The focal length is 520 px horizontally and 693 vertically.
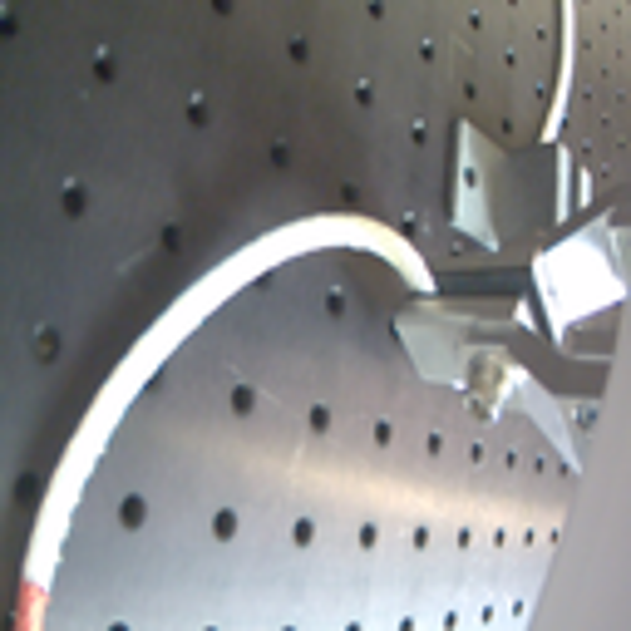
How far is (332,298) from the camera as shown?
151mm

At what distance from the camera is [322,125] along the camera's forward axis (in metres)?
0.14

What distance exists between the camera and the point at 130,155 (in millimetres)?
113

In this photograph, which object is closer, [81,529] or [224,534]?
[81,529]

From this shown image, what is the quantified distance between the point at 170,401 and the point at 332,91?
0.263ft

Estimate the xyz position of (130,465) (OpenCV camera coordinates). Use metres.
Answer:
(-0.041, 0.025, 0.113)

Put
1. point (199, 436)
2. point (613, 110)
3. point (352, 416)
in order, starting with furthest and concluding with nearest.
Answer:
point (613, 110) → point (352, 416) → point (199, 436)

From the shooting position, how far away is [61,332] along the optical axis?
105mm

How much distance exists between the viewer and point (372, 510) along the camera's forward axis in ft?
0.51

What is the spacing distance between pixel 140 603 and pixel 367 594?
0.07 m

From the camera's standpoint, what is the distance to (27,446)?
0.10 m

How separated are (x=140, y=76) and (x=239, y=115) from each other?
0.088ft

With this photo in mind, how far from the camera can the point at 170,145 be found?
0.12 m

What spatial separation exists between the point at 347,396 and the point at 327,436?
11mm

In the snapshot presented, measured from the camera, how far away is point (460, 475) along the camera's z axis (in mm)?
180

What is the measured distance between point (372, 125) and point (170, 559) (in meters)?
0.11

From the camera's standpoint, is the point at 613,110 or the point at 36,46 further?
the point at 613,110

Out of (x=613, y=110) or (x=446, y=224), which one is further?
(x=613, y=110)

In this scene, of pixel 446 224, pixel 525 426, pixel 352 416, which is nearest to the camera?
pixel 352 416

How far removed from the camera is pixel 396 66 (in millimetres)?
162

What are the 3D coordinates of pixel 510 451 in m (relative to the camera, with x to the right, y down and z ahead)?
(0.080, 0.040, 0.201)

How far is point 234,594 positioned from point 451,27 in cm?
16.0

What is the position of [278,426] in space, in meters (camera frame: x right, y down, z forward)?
(-0.009, 0.021, 0.136)
